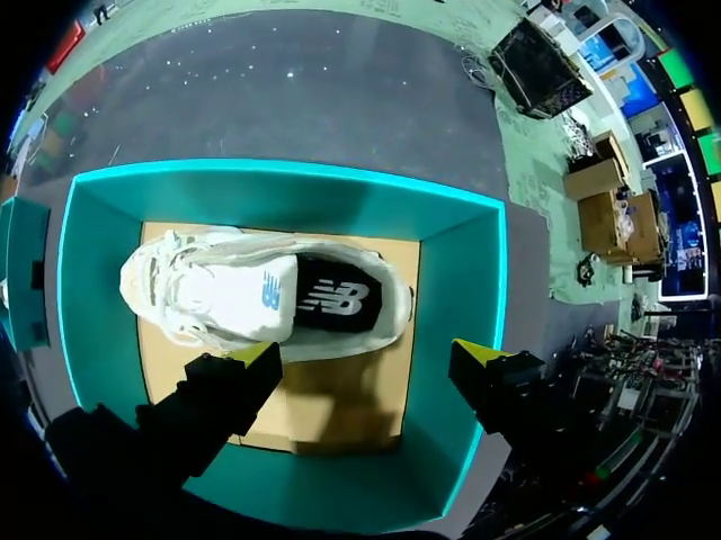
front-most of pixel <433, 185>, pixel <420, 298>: pixel <433, 185>
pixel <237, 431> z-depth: 6.1 centimetres
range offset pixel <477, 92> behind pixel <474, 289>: 115.6 centimetres
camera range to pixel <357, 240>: 25.7 centimetres
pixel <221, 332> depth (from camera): 14.4 centimetres
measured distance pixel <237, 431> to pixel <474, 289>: 17.2 centimetres
